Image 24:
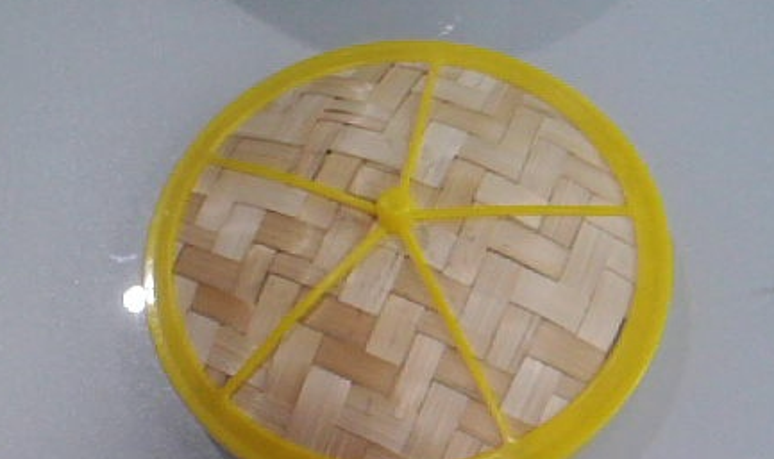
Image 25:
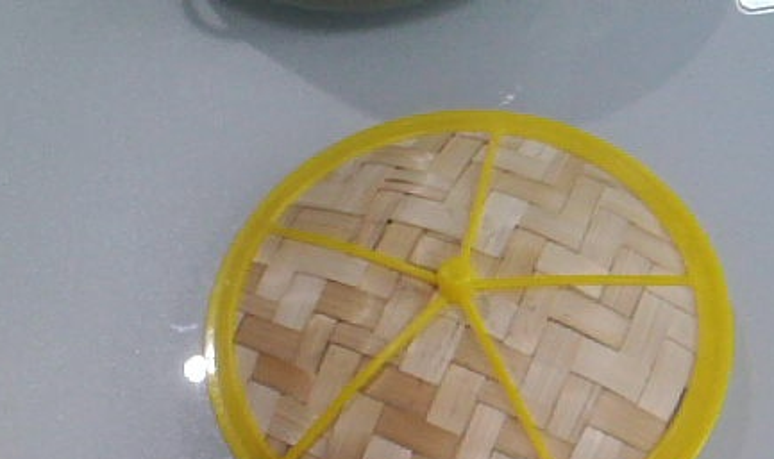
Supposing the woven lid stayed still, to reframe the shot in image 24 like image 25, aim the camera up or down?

Up.

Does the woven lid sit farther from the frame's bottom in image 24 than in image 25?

Yes.

